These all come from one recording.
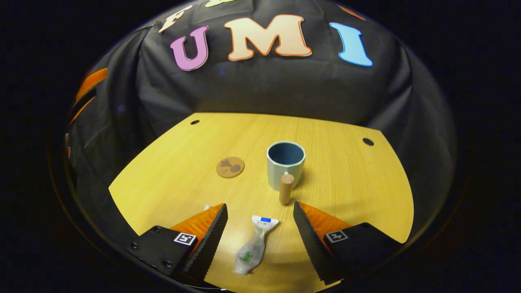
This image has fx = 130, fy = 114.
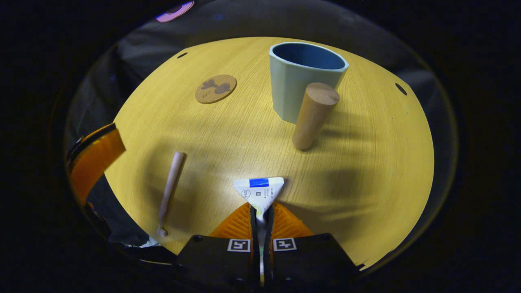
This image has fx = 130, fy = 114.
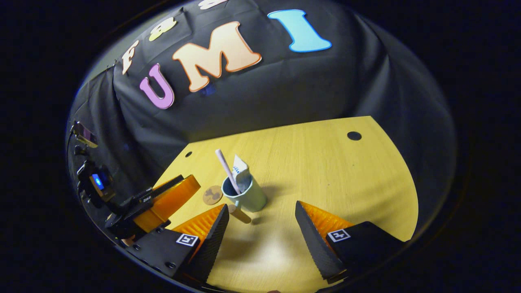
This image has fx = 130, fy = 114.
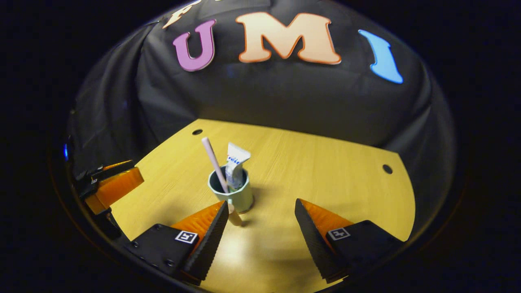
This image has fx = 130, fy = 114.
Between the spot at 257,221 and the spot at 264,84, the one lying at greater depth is the spot at 264,84.
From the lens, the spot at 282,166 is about 40.9 cm away.
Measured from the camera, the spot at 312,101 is 45.1 cm away.
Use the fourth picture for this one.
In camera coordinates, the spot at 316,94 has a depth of 42.4 cm.
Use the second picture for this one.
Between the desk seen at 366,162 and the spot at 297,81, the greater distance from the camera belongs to the desk seen at 366,162.
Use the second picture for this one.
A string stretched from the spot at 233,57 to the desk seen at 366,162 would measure 37.5 cm.
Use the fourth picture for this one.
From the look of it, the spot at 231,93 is 52.8 cm from the camera.
